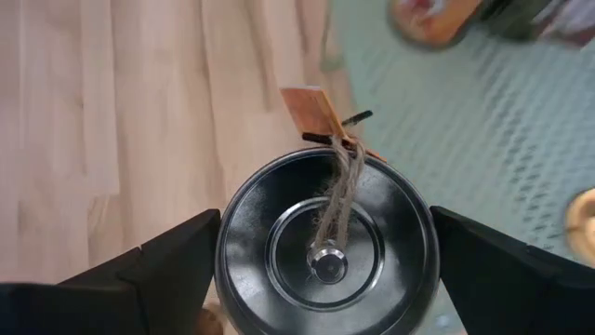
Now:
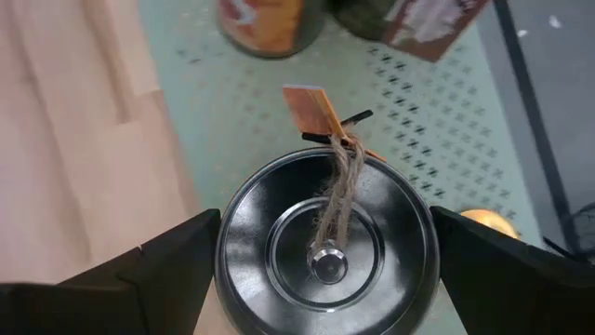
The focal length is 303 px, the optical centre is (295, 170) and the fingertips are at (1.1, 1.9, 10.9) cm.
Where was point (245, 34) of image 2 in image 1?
[422, 25]
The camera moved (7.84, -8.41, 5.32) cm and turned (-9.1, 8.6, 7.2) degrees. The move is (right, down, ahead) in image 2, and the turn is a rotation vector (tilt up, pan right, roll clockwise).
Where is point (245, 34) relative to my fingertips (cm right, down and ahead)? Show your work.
Match in image 1: (422, 25)
Lens distortion: small
Corrected for the turn = (422, 25) rotated by (9.1, -8.6, -7.2) degrees = (358, -44)
Disparity in x = 358 - 245 = 113 px
Pixels from centre = 358 - 295 = 63 px
Depth = (focal length · move right - pixels from centre · move ahead) / disparity = (303 · 7.84 - 63 · 5.32) / 113 = (2375.52 - 335.16) / 113 = 2040.36 / 113 = 18.1 cm
Right of the camera = (x - centre x) · depth / focal length = (245 - 295) · 18.1 / 303 = -3.0 cm
Down from the camera = (y - centre y) · depth / focal length = (34 - 170) · 18.1 / 303 = -8.1 cm
From the fingertips = (right, down, depth) - fingertips = (-3.0, -8.1, 18.1) - (1.1, 1.9, 10.9) = (-4.1, -10.0, 7.2) cm
Would the fingertips close on that exact spot? no
